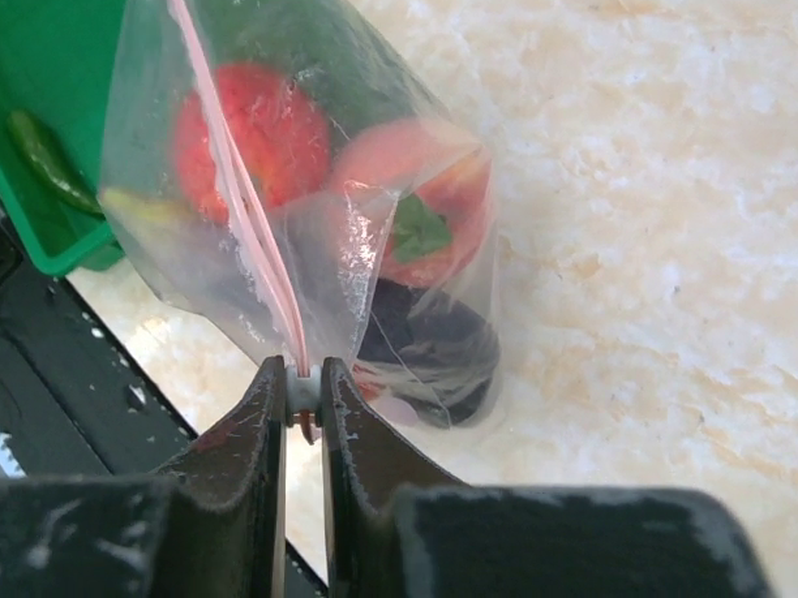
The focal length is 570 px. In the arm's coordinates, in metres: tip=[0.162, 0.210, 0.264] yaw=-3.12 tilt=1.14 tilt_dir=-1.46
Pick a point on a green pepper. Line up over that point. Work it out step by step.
Green pepper: at (33, 136)
Going straight down, the gripper lands at: (385, 413)
Offset right in the image ≈ -0.284 m
Offset up in the image ≈ 0.226 m
Image right, in the arm's axes = (cos(yaw), sin(yaw)) = (cos(-3.12), sin(-3.12)) = (-1.000, -0.022)
Image up, in the arm's axes = (-sin(yaw), cos(yaw)) = (0.022, -1.000)
Move = offset right × image right + offset up × image up = -0.284 × (-1.000, -0.022) + 0.226 × (0.022, -1.000) = (0.289, -0.220) m
New position = tip + move = (0.162, 0.210) + (0.289, -0.220) = (0.451, -0.010) m
Distance to move = √(0.289² + (-0.220)²) = 0.363 m
Lined up before the move (within 0.02 m)? 0.363 ≥ 0.02, so no
